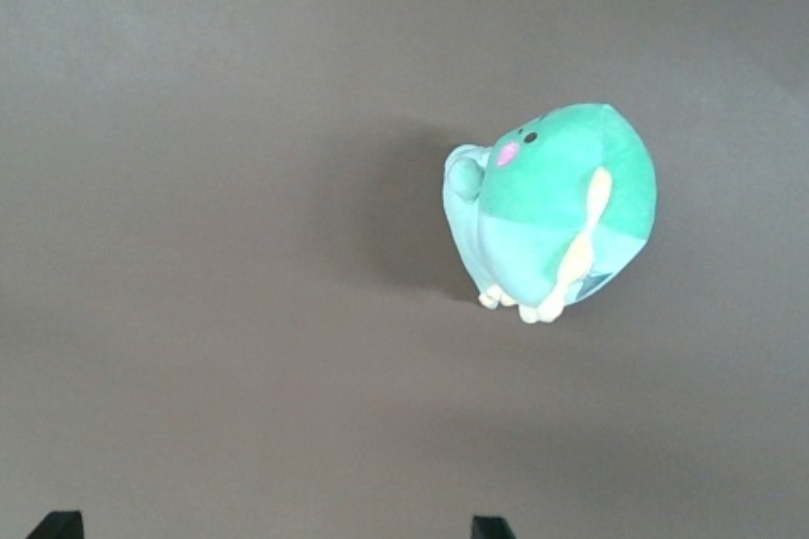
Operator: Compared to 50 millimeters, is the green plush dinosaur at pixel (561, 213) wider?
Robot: Yes
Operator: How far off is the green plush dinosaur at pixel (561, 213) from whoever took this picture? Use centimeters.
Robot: 37.6 centimeters
